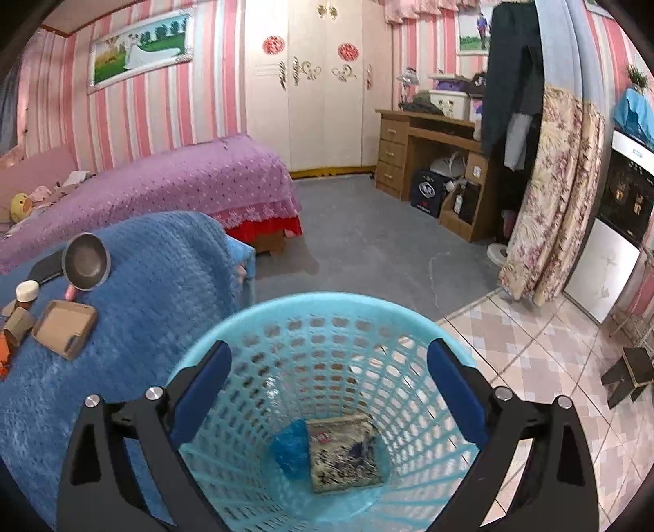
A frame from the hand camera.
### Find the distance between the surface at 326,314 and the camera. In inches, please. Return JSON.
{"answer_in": 9.9}

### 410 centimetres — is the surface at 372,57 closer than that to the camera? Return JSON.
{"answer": true}

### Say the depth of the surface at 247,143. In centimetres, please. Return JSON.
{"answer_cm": 137.2}

